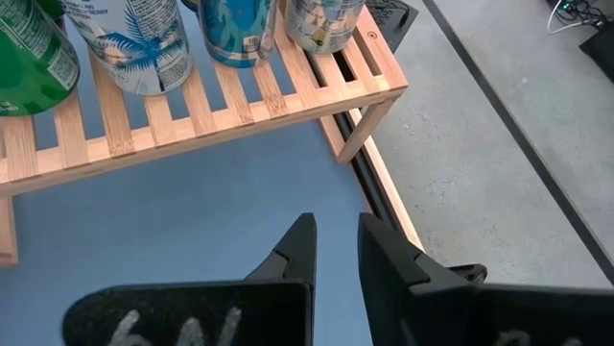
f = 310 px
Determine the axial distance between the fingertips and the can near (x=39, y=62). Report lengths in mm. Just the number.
82

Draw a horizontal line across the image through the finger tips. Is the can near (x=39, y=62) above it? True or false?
True.

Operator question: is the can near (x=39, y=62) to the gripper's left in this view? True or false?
True.

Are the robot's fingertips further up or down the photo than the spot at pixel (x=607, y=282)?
Up.

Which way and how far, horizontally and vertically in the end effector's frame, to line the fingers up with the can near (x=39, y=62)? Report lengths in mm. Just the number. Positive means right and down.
(-160, -54)

